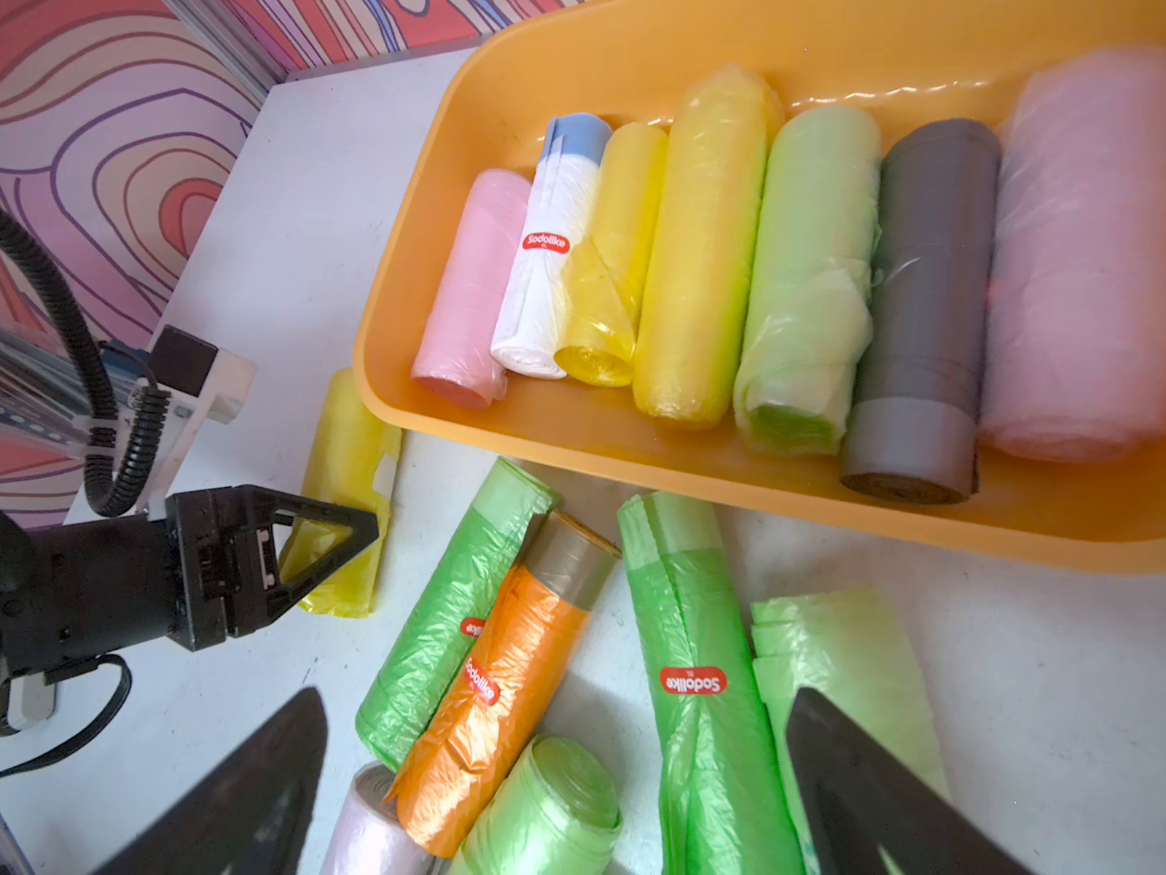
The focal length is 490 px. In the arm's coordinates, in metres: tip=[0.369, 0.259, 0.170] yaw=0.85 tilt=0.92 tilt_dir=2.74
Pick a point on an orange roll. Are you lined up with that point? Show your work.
Orange roll: at (455, 770)
Going straight down, the gripper lands at: (668, 685)
Error right in the image ≈ -0.100 m
Error up in the image ≈ -0.035 m
Image right, in the arm's axes = (cos(yaw), sin(yaw)) = (cos(0.85), sin(0.85)) = (0.660, 0.751)
Image up, in the arm's axes = (-sin(yaw), cos(yaw)) = (-0.751, 0.660)
Move = error right × image right + error up × image up = -0.100 × (0.660, 0.751) + (-0.035) × (-0.751, 0.660) = (-0.040, -0.098) m
New position = tip + move = (0.369, 0.259) + (-0.040, -0.098) = (0.329, 0.161) m
Distance to move = √((-0.040)² + (-0.098)²) = 0.106 m
Lined up (within 0.02 m)? 0.106 ≥ 0.02, so no
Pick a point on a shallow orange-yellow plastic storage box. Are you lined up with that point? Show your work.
Shallow orange-yellow plastic storage box: at (921, 62)
Going straight down, the gripper lands at: (668, 685)
Error right in the image ≈ 0.148 m
Error up in the image ≈ 0.269 m
Image right, in the arm's axes = (cos(yaw), sin(yaw)) = (cos(0.85), sin(0.85)) = (0.660, 0.751)
Image up, in the arm's axes = (-sin(yaw), cos(yaw)) = (-0.751, 0.660)
Move = error right × image right + error up × image up = 0.148 × (0.660, 0.751) + 0.269 × (-0.751, 0.660) = (-0.104, 0.289) m
New position = tip + move = (0.369, 0.259) + (-0.104, 0.289) = (0.265, 0.548) m
Distance to move = √((-0.104)² + 0.289²) = 0.307 m
Lined up (within 0.02 m)? 0.307 ≥ 0.02, so no
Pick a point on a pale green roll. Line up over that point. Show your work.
Pale green roll: at (809, 293)
Going straight down, the gripper lands at: (668, 685)
Error right in the image ≈ 0.073 m
Error up in the image ≈ 0.138 m
Image right, in the arm's axes = (cos(yaw), sin(yaw)) = (cos(0.85), sin(0.85)) = (0.660, 0.751)
Image up, in the arm's axes = (-sin(yaw), cos(yaw)) = (-0.751, 0.660)
Move = error right × image right + error up × image up = 0.073 × (0.660, 0.751) + 0.138 × (-0.751, 0.660) = (-0.055, 0.146) m
New position = tip + move = (0.369, 0.259) + (-0.055, 0.146) = (0.314, 0.405) m
Distance to move = √((-0.055)² + 0.146²) = 0.156 m
Already lined up (within 0.02 m)? 0.156 ≥ 0.02, so no
